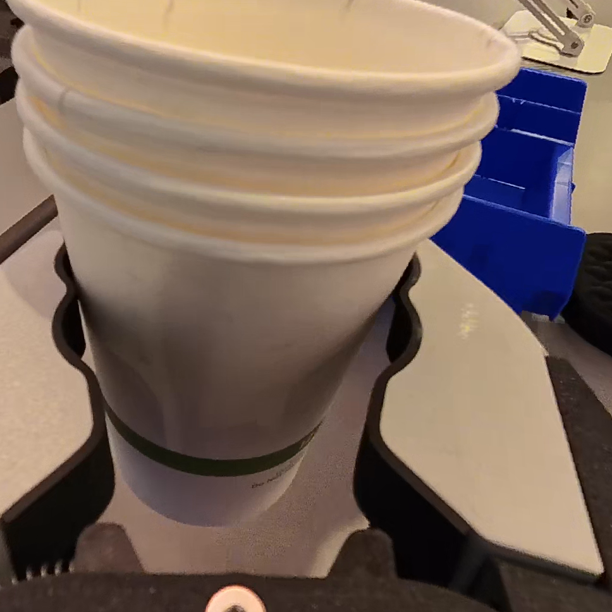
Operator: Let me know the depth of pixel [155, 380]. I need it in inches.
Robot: Around 4.1 inches.
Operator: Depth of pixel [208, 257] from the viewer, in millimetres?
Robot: Somewhere near 74 millimetres.
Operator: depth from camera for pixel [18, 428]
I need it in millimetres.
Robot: Looks like 69 millimetres.
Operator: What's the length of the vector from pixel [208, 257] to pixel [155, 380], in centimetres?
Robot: 4.1 centimetres
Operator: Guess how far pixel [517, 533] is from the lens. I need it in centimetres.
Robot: Pixel [517, 533] sits about 6.8 centimetres away.
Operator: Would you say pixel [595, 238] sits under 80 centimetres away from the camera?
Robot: Yes.
